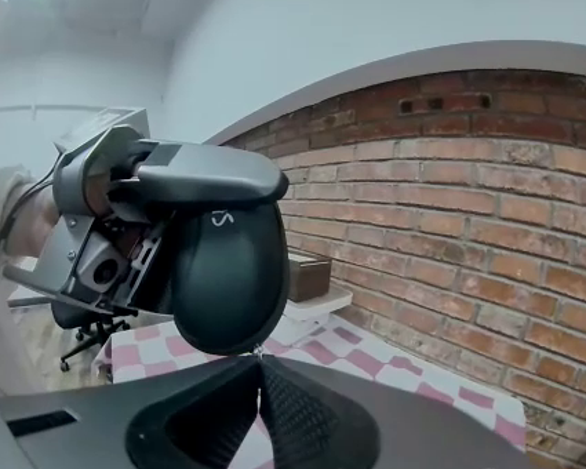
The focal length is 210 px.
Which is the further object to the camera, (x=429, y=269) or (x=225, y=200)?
(x=429, y=269)

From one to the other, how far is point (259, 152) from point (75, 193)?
91.2 centimetres

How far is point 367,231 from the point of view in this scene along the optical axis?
57.5 centimetres

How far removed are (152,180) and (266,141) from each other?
87.9 cm

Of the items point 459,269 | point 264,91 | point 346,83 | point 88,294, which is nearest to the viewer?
point 88,294

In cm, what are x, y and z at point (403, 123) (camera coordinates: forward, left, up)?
(49.5, -29.0, 29.0)

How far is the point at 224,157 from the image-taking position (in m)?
0.105

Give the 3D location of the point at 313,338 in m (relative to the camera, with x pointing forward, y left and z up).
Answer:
(0.507, -0.059, -0.270)

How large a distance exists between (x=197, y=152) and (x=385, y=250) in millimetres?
531

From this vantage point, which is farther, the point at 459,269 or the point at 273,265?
the point at 459,269

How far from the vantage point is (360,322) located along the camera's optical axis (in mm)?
577

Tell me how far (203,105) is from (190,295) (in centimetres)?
134.2

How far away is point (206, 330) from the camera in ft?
0.303

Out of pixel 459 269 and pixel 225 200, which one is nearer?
pixel 225 200

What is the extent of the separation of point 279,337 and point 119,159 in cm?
50.2

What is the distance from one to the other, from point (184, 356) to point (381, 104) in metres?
0.806

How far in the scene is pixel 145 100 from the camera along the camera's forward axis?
1.784 m

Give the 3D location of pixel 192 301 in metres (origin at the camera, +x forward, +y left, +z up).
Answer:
(0.094, 0.050, -0.033)

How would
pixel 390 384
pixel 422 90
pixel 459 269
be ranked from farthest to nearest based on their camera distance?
1. pixel 422 90
2. pixel 459 269
3. pixel 390 384

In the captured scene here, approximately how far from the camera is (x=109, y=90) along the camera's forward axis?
149.6cm

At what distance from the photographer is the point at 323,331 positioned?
0.542 meters

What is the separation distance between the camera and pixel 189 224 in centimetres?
11.0

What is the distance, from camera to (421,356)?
0.444 m
